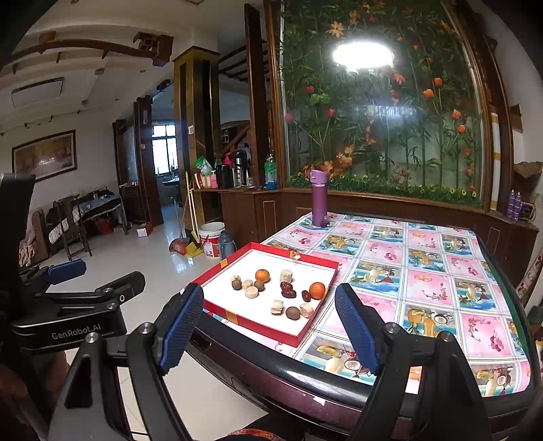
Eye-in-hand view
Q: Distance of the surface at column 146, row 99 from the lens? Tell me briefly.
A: 2.80m.
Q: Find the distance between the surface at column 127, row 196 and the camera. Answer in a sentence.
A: That's 3.64m.
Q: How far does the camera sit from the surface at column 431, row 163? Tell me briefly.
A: Roughly 1.15m.
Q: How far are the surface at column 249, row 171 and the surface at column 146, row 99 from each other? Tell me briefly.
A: Close to 2.83m.
